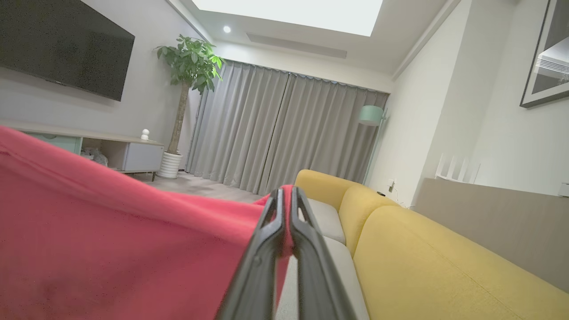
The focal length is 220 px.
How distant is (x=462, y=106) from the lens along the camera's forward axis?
4.527 feet

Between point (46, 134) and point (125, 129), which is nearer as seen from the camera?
point (46, 134)

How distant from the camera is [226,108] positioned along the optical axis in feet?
11.96

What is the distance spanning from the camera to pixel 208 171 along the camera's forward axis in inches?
148.09

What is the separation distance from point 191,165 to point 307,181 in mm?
2210

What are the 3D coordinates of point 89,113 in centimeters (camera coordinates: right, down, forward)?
(-192.5, -63.5, 209.8)

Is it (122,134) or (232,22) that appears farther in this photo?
(232,22)

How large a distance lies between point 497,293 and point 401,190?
56.94 inches

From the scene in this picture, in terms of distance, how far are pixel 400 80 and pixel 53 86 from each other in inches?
144.77

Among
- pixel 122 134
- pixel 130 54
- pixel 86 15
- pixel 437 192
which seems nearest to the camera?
pixel 437 192

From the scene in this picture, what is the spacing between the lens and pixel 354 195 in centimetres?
195.4

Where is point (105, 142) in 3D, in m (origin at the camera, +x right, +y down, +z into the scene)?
(-1.892, -0.370, 2.268)

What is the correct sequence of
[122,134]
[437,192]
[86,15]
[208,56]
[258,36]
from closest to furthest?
[437,192], [86,15], [122,134], [208,56], [258,36]

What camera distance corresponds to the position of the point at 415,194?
146.6 centimetres

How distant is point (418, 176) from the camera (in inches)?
58.26

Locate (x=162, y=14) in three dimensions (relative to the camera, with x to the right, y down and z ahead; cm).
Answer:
(-145.9, -196.6, 254.8)

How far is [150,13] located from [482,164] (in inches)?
134.69

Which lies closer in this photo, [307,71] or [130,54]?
[130,54]

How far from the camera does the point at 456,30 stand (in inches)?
58.97

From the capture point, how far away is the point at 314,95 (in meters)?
3.42

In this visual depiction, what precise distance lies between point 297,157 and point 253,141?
0.78 metres

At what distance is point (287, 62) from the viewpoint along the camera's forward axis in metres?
3.42

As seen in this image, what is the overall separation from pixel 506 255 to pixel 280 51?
3.63m
